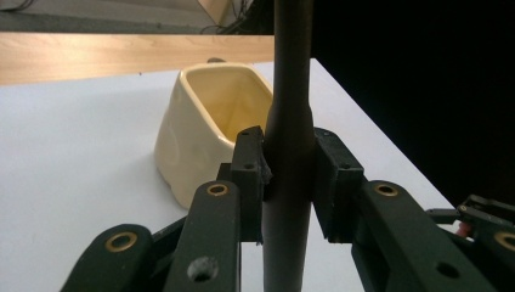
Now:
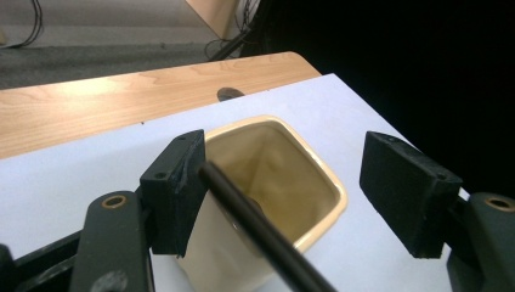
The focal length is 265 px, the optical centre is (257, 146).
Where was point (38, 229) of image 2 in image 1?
[52, 139]
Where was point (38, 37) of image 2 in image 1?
[33, 3]
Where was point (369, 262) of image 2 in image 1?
hidden
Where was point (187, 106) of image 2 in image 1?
[180, 68]
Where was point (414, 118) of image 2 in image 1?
[392, 114]
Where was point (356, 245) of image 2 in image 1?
hidden
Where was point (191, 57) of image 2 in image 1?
hidden
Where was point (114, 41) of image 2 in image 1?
[110, 16]
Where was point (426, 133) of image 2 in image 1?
[401, 129]
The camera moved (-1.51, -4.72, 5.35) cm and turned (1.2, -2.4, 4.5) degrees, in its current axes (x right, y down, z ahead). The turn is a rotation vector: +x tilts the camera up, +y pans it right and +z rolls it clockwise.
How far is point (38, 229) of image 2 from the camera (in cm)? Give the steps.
In image 1: (52, 139)
Lens distortion: small
With the camera's turn undone = (52, 139) rotated by (-1.2, 2.4, -4.5) degrees = (69, 160)
Shift in y = 160 − 229 = -69 px
Pixels from centre = 160 − 146 = 14 px
Depth = (focal length × move down − pixels from centre × move ahead) ÷ shift = (265 × (-4.72) − 14 × 5.35) ÷ (-69) = (-1250.8 − 74.9) ÷ (-69) = -1325.7 ÷ (-69) = 19.2 cm
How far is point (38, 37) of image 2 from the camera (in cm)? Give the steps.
In image 1: (33, 3)
Lens distortion: small
With the camera's turn undone = (33, 3) rotated by (-1.2, 2.4, -4.5) degrees = (44, 31)
Shift in x = 44 − 38 = 6 px, too small to triangulate
Depth by eye ≈ 126.4 cm
